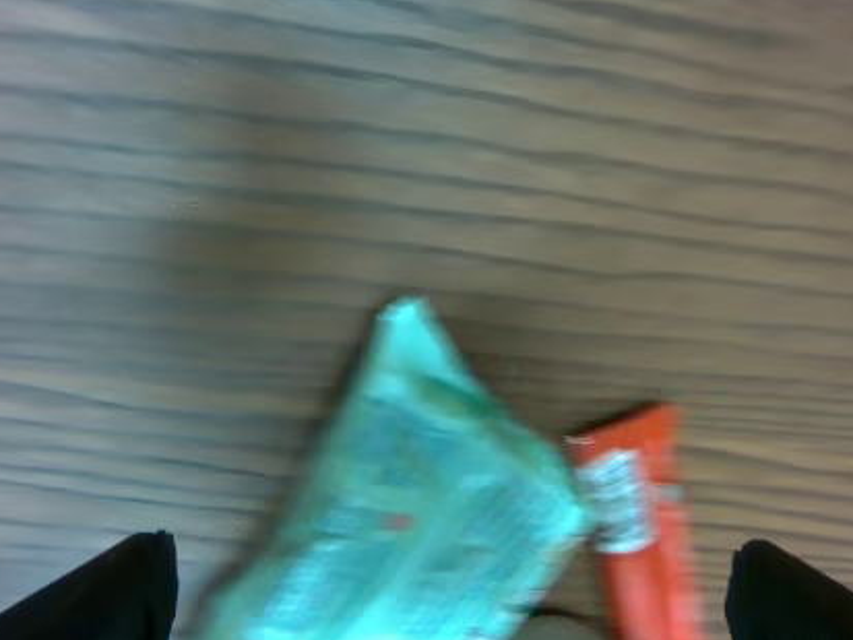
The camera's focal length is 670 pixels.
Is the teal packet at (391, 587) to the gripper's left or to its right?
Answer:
left
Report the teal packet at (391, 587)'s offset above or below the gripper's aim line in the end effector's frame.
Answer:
down: 63 millimeters
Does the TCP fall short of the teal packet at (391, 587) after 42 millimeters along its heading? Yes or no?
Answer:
yes
